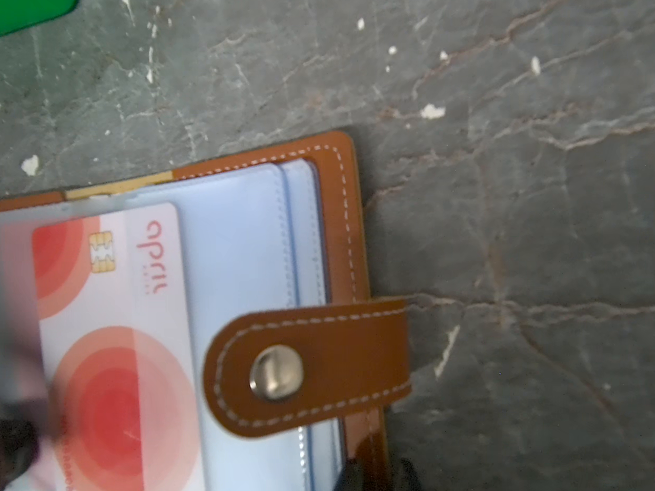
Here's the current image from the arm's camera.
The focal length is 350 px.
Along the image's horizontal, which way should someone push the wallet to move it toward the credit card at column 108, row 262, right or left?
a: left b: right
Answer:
a
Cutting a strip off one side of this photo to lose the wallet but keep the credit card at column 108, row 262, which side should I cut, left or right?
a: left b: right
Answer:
b
